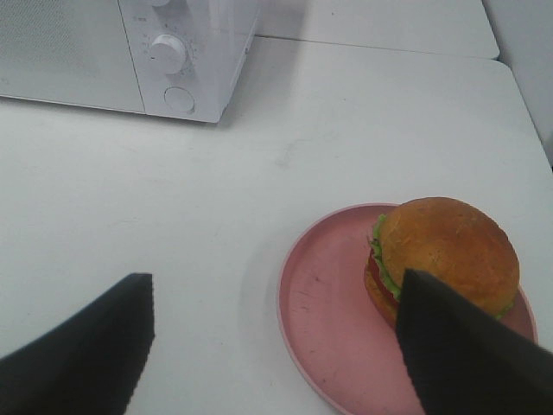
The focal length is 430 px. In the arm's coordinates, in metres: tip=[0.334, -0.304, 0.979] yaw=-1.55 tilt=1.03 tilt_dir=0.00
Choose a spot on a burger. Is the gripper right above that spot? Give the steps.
Burger: at (444, 259)
Going straight down, the gripper lands: below the image
Offset right in the image ≈ 0.130 m
Offset up in the image ≈ 0.102 m
Image right, in the arm's axes = (cos(yaw), sin(yaw)) = (cos(-1.55), sin(-1.55)) = (0.021, -1.000)
Image up, in the arm's axes = (-sin(yaw), cos(yaw)) = (1.000, 0.021)
Move = offset right * image right + offset up * image up = 0.130 * (0.021, -1.000) + 0.102 * (1.000, 0.021) = (0.105, -0.128) m
New position = tip + move = (0.334, -0.304) + (0.105, -0.128) = (0.439, -0.432) m
Length of the move = sqrt(0.105^2 + (-0.128)^2) = 0.166 m
Lined up (within 0.02 m)? 0.166 >= 0.02, so no
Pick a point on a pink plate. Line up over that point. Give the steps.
Pink plate: at (328, 312)
Going straight down, the gripper lands: below the image
Offset right in the image ≈ 0.060 m
Offset up in the image ≈ 0.100 m
Image right, in the arm's axes = (cos(yaw), sin(yaw)) = (cos(-1.55), sin(-1.55)) = (0.021, -1.000)
Image up, in the arm's axes = (-sin(yaw), cos(yaw)) = (1.000, 0.021)
Move = offset right * image right + offset up * image up = 0.060 * (0.021, -1.000) + 0.100 * (1.000, 0.021) = (0.101, -0.058) m
New position = tip + move = (0.334, -0.304) + (0.101, -0.058) = (0.435, -0.362) m
Length of the move = sqrt(0.101^2 + (-0.058)^2) = 0.116 m
Lined up to begin with (within 0.02 m)? 0.116 >= 0.02, so no
